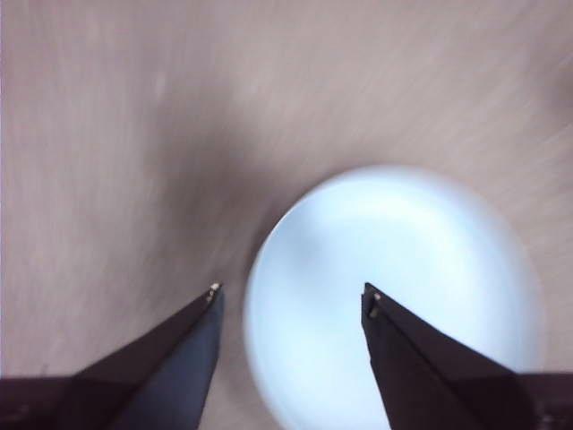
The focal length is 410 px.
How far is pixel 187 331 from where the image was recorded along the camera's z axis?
3.46 inches

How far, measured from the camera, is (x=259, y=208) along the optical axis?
0.33 m

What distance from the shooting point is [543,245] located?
0.34m

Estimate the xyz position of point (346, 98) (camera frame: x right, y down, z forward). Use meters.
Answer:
(0.048, -0.106, 0.370)

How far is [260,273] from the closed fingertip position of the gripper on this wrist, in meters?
0.16

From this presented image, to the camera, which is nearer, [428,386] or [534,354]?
[428,386]

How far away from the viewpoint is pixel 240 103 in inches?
14.01

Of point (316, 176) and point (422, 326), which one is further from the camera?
point (316, 176)

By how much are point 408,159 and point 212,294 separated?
0.28 metres

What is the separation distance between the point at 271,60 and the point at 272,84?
0.03m

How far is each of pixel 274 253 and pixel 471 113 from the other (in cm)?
23.1

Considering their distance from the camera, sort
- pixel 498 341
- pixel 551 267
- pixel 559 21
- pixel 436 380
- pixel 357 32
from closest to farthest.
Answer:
pixel 436 380, pixel 498 341, pixel 551 267, pixel 357 32, pixel 559 21

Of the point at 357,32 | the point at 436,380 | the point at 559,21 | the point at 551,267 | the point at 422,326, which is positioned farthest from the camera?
the point at 559,21

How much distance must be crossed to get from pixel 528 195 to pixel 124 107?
35.4 centimetres

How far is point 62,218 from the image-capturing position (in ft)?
1.00

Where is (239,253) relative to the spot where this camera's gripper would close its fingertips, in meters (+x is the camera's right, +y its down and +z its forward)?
(-0.041, 0.002, 0.178)

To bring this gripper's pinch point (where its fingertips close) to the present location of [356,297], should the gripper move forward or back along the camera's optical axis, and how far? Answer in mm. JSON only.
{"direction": "forward", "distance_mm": 171}

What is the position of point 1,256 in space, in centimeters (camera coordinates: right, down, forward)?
(-20.9, 2.9, 29.1)

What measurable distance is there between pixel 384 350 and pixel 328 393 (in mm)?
215

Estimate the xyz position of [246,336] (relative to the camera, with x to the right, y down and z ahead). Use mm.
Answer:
(-32, 83, 278)

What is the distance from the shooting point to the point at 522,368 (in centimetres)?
30.2

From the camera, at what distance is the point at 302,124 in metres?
0.36

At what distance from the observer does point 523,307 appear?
1.040 ft

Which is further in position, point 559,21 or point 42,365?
point 559,21

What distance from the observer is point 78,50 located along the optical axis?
355mm

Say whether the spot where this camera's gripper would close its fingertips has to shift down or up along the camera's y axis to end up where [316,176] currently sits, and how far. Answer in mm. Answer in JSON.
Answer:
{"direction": "up", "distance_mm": 59}

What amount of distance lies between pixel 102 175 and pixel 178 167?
5.8cm
